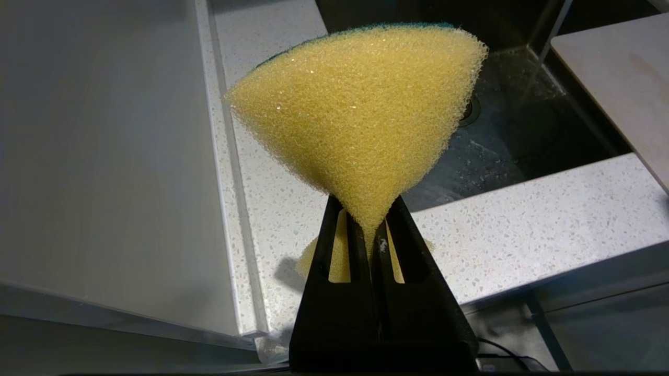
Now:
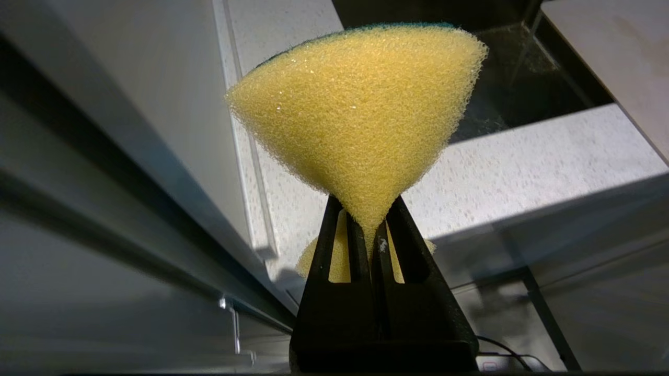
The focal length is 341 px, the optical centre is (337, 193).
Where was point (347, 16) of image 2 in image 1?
hidden
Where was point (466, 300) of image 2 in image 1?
hidden
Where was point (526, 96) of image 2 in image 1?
[532, 125]
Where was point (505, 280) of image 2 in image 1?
[508, 303]
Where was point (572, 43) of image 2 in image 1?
[585, 83]
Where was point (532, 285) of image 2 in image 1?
[537, 308]
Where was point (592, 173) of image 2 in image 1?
[610, 234]
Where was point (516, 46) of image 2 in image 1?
[521, 71]
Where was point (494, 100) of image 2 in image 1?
[499, 128]
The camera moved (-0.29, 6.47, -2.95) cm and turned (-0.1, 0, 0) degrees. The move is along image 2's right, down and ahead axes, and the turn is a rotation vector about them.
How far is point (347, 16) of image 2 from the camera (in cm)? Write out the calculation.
Same point in image 1: hidden, so can't triangulate
Depth by eye ≈ 68.4 cm
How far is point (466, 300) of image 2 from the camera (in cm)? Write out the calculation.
Same point in image 1: hidden, so can't triangulate
Depth by eye ≈ 113.8 cm
